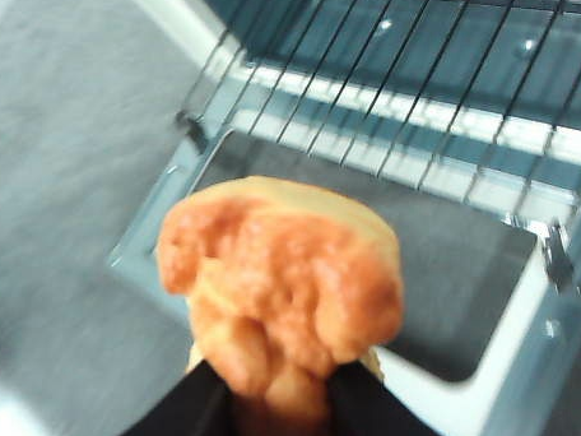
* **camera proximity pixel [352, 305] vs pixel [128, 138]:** Pixel [352, 305]
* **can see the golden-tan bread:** Yes
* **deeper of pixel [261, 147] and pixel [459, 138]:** Pixel [261, 147]
